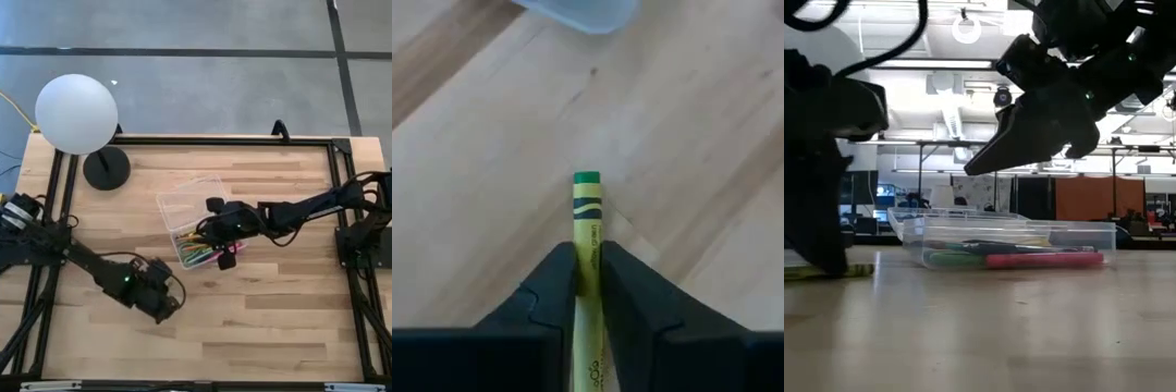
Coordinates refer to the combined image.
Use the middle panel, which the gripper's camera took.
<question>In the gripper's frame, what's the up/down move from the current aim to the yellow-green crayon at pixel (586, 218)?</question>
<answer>1.6cm up</answer>
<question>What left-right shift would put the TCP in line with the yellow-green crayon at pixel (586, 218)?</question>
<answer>0.2cm left</answer>
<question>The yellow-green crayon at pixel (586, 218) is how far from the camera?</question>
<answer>approx. 10.1cm</answer>
